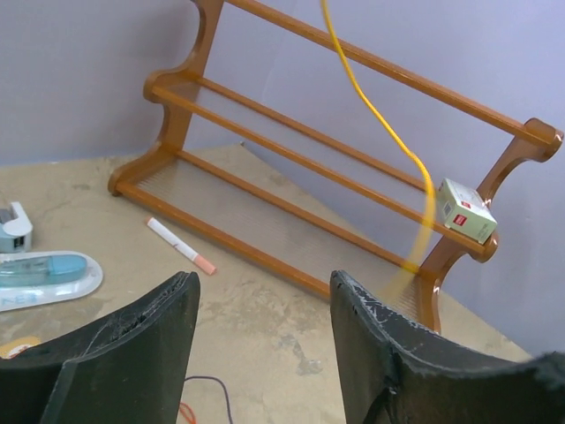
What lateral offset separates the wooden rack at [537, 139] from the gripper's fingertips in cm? right: 30 cm
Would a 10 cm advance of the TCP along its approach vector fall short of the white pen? yes
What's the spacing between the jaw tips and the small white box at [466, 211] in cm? 39 cm
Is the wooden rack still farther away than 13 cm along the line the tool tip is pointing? yes
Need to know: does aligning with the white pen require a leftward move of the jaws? yes
